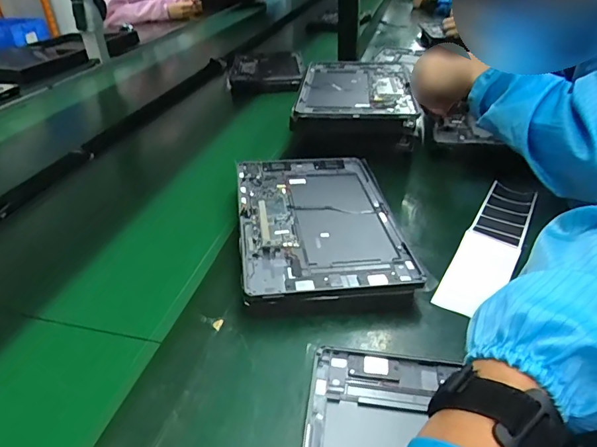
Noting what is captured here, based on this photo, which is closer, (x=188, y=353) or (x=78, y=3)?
(x=188, y=353)

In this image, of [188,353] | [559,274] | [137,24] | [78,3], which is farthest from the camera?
[137,24]

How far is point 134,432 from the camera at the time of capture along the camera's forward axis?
0.310 m

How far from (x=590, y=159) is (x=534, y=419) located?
0.324 m

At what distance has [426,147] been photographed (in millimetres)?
639

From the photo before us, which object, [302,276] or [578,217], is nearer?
[578,217]

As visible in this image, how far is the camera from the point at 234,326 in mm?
395

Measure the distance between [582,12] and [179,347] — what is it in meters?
0.634

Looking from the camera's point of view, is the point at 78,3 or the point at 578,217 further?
the point at 78,3

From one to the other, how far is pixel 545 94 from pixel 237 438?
439 millimetres

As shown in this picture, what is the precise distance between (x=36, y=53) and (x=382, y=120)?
1064mm

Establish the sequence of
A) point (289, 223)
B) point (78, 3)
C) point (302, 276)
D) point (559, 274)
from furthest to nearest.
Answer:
point (78, 3) > point (289, 223) > point (302, 276) > point (559, 274)

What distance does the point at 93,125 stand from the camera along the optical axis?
1.237 meters

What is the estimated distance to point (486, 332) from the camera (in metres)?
0.258

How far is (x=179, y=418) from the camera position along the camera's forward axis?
0.319 m

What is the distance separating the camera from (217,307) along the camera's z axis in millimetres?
412

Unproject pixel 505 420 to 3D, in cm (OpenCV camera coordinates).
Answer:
(9.7, 9.3, 20.8)

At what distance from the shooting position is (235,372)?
353mm

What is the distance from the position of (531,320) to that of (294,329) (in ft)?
0.667

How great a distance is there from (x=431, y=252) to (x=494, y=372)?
0.265 m

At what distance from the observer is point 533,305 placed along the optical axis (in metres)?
0.243

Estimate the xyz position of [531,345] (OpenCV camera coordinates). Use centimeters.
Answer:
(12.2, 6.4, 23.1)

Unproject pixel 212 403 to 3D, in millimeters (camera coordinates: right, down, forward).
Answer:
(-64, 134, 330)
